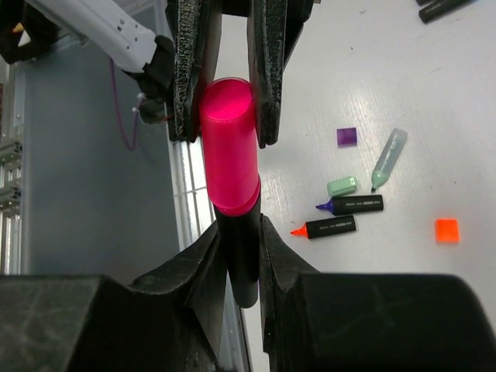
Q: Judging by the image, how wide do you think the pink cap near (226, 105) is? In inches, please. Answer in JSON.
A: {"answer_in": 0.6}
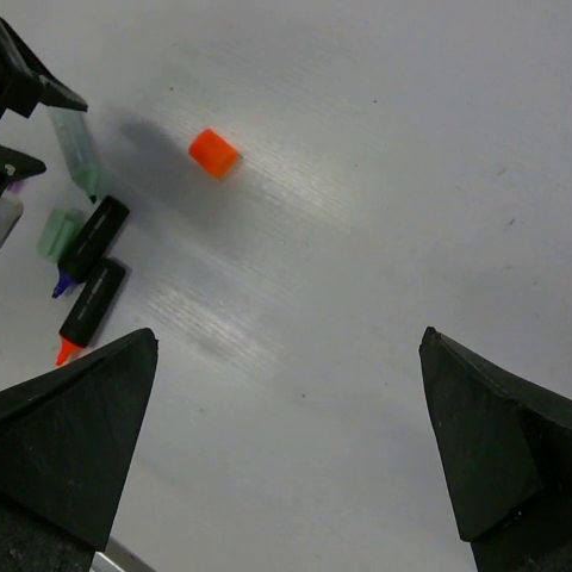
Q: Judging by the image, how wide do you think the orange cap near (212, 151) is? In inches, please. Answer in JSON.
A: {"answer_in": 1.4}
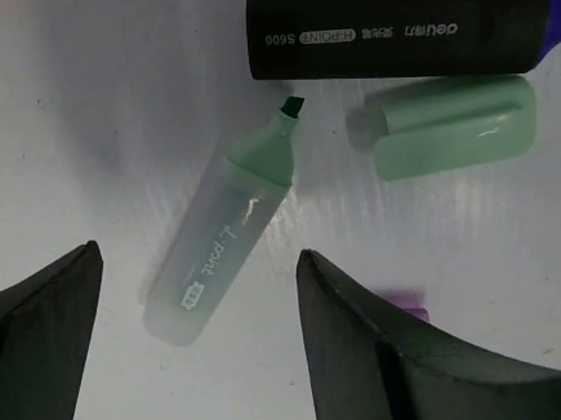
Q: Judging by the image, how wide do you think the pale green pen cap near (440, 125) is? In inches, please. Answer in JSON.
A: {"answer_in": 1.0}
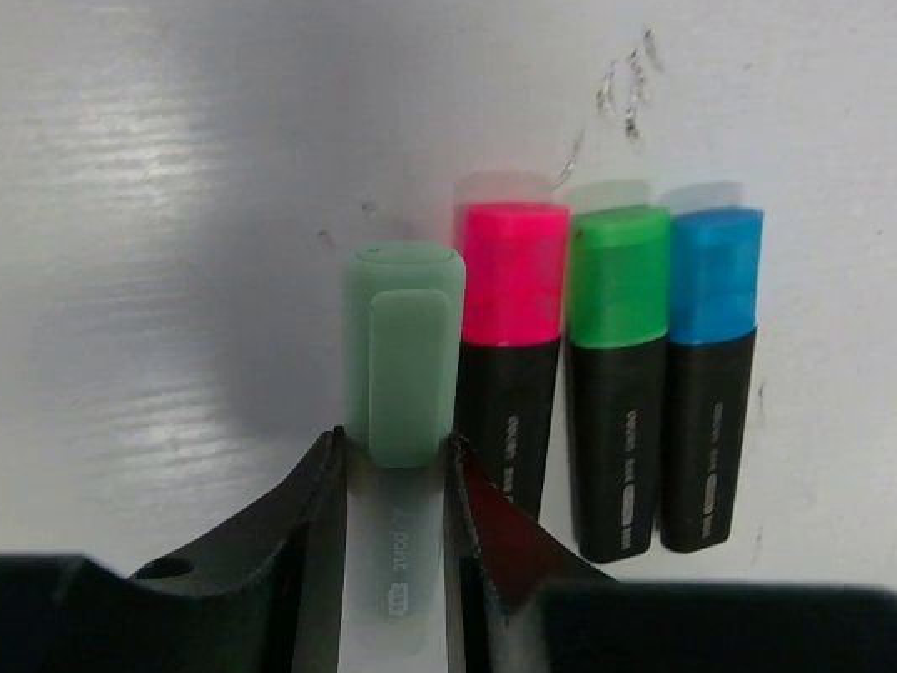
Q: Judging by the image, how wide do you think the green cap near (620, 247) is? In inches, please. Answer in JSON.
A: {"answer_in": 1.0}
